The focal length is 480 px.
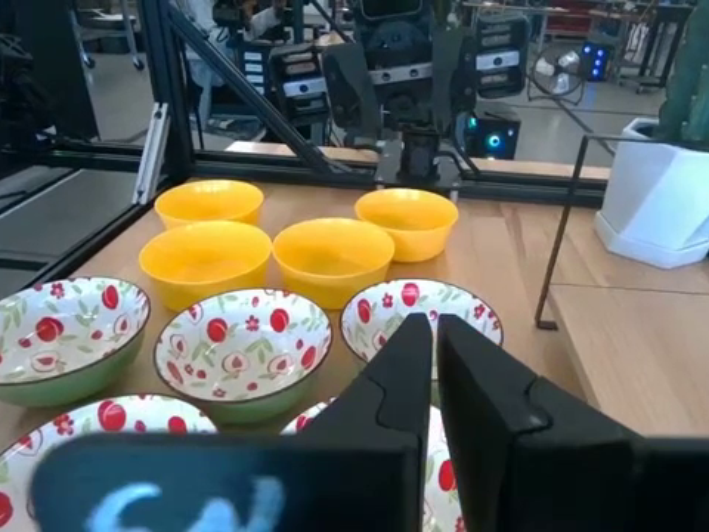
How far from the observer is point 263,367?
43.2cm

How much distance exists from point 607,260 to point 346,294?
33.1cm

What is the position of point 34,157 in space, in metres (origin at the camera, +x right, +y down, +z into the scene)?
(-0.551, -0.188, 0.868)

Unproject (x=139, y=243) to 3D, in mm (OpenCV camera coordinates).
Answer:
(-269, -29, 626)

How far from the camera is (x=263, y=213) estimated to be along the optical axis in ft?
2.252

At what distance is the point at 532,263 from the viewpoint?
57.0 cm

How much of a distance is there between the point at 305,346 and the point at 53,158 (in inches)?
27.17

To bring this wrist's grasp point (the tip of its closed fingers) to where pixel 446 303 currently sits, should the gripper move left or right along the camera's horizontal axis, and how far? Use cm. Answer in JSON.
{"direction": "right", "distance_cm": 7.0}

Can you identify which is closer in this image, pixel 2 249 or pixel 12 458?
pixel 12 458

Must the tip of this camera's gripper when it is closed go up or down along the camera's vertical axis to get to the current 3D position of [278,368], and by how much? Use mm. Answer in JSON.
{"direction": "down", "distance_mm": 71}

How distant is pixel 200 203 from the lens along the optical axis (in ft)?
2.157

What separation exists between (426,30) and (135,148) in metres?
0.642

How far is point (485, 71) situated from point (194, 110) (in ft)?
1.883

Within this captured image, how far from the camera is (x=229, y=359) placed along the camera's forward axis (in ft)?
1.408

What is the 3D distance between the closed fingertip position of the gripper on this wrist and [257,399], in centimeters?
24.3

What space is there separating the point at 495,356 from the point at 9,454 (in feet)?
1.030

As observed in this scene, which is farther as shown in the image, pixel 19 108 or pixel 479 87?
pixel 19 108

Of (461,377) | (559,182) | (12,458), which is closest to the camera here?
(461,377)

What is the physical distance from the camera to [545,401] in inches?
2.61

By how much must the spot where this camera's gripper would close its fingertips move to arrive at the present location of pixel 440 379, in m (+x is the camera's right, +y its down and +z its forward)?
(0.001, 0.005, -0.008)

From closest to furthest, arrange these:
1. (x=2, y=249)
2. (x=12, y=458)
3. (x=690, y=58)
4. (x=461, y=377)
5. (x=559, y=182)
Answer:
1. (x=461, y=377)
2. (x=12, y=458)
3. (x=690, y=58)
4. (x=559, y=182)
5. (x=2, y=249)

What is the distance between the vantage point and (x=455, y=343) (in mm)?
90

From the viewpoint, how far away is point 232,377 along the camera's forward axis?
418 mm

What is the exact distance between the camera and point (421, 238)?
550 millimetres

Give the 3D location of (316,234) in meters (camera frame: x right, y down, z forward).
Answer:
(-0.043, -0.037, 0.566)

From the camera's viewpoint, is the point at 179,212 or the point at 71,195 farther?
the point at 71,195

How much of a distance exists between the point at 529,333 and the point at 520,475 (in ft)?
1.408
